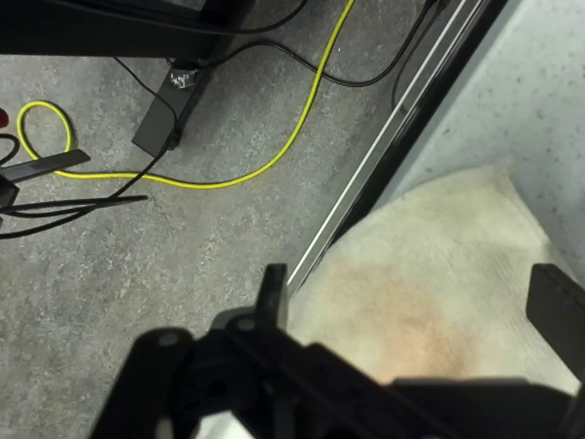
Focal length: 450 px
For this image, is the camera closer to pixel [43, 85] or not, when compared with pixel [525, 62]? no
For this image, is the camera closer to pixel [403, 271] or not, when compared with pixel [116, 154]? yes
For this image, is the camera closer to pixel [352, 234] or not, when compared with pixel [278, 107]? yes
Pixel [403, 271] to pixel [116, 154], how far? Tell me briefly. A straight line from pixel [403, 271] to pixel [116, 154] would be 111.7 cm long.
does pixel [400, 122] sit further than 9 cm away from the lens yes
